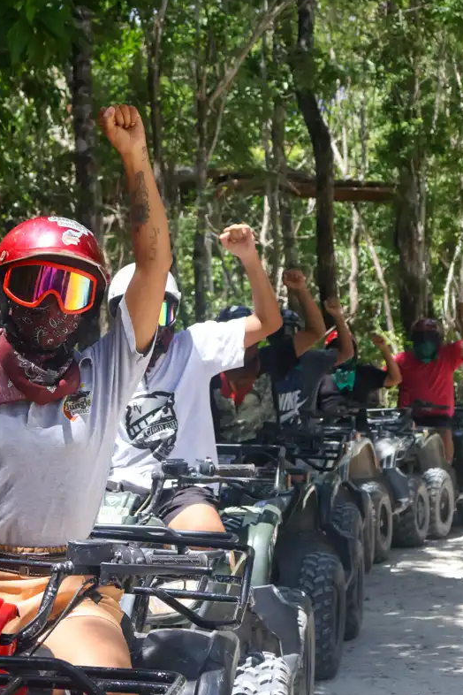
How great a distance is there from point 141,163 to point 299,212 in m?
28.8

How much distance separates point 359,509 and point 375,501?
1348 millimetres

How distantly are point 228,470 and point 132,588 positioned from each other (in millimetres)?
1519

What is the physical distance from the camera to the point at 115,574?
3.13 m

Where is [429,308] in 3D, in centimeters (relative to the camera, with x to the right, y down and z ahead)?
(386, -76, 2462)

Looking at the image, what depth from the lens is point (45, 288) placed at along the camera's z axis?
3.37 metres

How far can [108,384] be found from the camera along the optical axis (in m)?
3.52

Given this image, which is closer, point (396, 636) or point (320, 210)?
point (396, 636)

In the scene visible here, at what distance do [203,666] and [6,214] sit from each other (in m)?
10.2

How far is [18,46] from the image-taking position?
5.71 m

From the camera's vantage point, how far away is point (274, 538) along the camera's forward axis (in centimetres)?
612

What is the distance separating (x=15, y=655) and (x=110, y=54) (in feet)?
54.1

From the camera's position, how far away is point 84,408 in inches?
134

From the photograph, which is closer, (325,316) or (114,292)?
(114,292)

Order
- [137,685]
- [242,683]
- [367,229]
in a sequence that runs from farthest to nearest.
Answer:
1. [367,229]
2. [242,683]
3. [137,685]

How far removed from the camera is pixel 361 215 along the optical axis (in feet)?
108

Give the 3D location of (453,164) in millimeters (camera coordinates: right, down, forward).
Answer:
(4727, -3881, 26953)

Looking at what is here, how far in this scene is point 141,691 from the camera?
2.69m

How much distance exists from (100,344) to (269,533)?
2.66 meters

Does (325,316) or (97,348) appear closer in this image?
(97,348)

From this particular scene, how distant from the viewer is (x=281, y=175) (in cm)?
1923

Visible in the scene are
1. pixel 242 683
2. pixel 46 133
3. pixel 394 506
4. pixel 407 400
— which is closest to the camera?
pixel 242 683

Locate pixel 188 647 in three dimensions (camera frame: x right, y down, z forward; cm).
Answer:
(-13, 91, 381)
